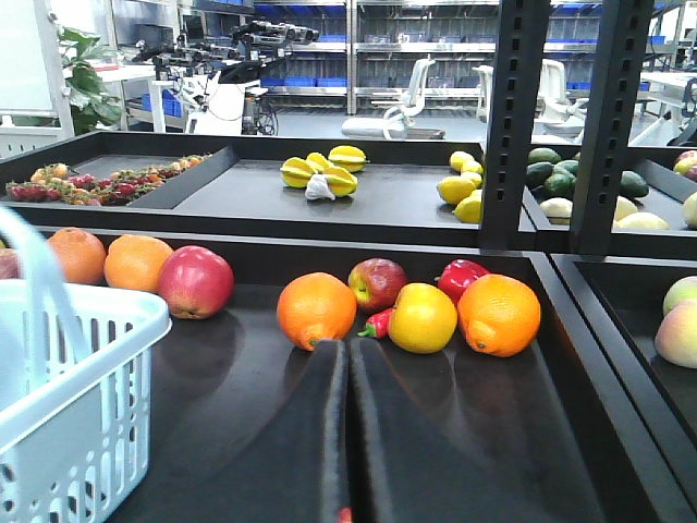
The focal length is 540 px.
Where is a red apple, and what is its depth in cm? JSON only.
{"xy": [197, 280], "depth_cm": 67.2}
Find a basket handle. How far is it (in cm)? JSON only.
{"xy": [41, 271], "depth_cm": 35.2}
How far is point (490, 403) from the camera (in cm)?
55.2
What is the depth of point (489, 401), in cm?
55.5
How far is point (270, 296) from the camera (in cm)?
77.9
